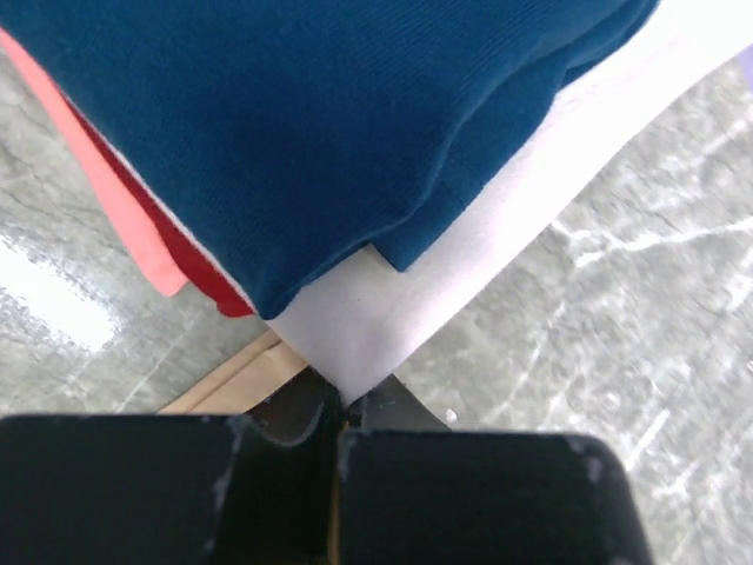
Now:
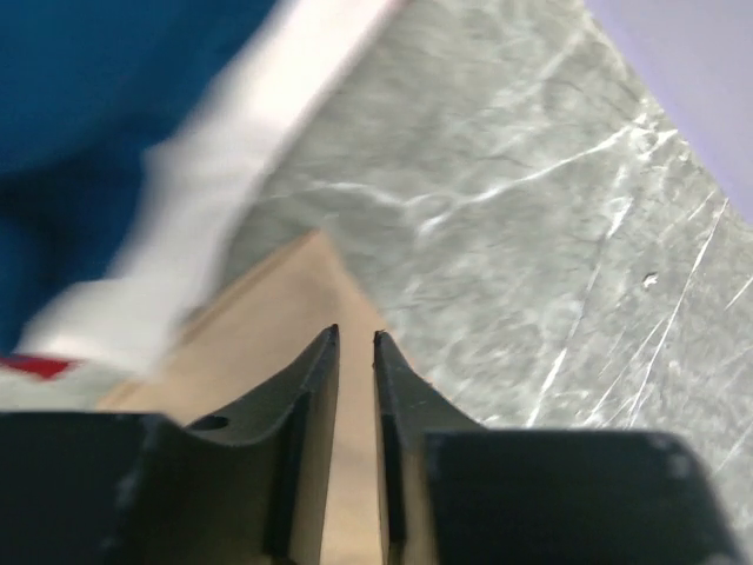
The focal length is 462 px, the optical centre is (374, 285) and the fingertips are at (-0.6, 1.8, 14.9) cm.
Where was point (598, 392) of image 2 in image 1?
[686, 462]
